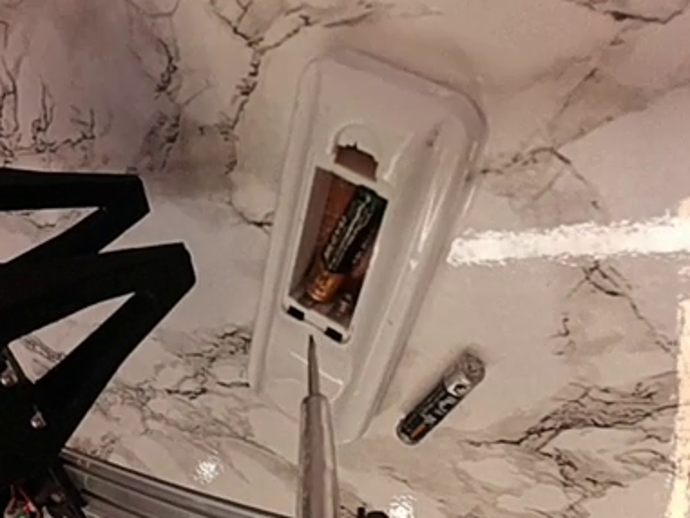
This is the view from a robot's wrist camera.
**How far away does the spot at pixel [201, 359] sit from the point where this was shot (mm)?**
About 259 millimeters.

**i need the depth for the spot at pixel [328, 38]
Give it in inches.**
About 6.5 inches.

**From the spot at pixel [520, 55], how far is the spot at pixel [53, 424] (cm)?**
About 16.1 centimeters.

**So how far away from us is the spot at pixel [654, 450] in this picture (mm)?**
About 173 millimeters.

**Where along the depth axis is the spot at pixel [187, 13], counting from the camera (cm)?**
About 18.3 centimeters.

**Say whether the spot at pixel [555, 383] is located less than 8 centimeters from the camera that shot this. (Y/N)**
N.

